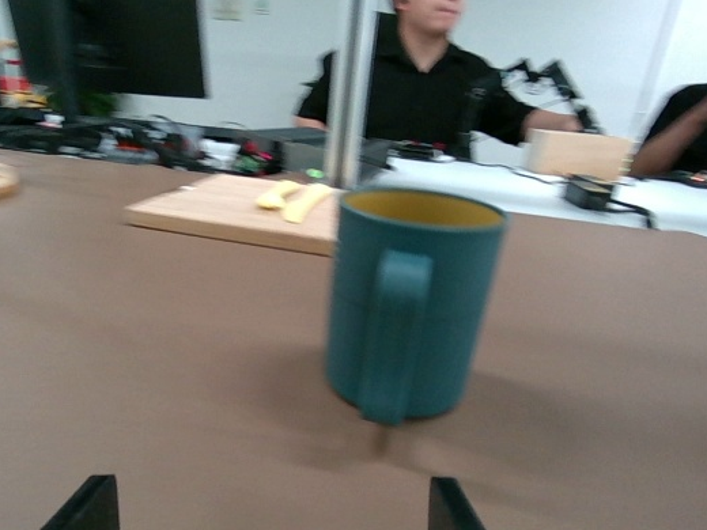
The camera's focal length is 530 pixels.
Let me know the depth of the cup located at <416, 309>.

Approximately 20.7 cm

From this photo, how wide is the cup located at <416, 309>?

Approximately 7.3 cm

